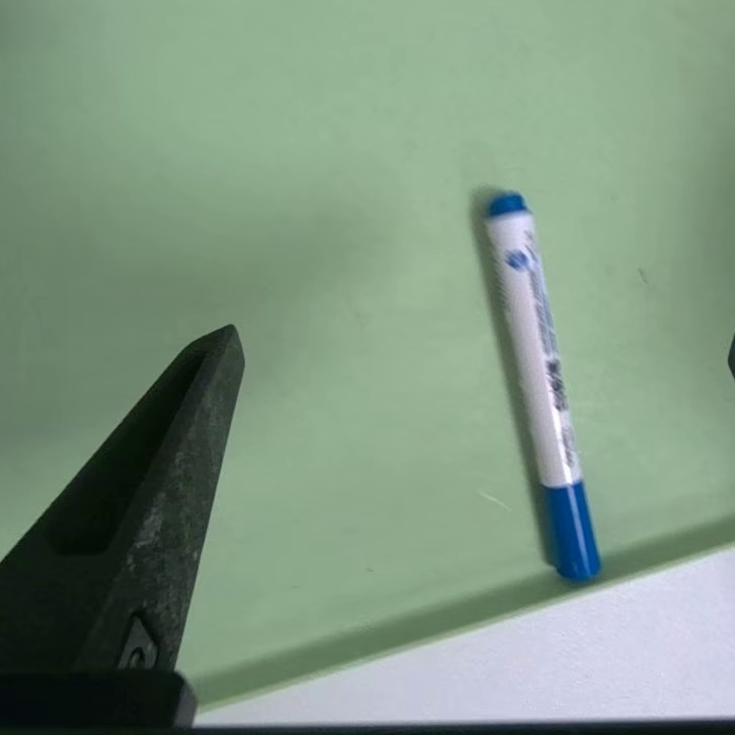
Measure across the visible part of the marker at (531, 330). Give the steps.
Real span ~ 14.6 cm
Edge pixels: (503, 193), (583, 580)
Span in the image = sqrt((583 - 503)**2 + (580 - 193)**2) = 395 px
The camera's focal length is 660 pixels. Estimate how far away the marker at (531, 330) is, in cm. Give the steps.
Depth = focal length * real span / span in the image = 660 * 14.6 / 395 = 24.4 cm
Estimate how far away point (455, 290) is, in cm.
24.4
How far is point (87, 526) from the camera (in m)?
0.077
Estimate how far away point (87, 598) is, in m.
0.067
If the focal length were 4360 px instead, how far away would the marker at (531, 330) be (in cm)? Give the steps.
Depth = focal length * real span / span in the image = 4360 * 14.6 / 395 = 161.2 cm
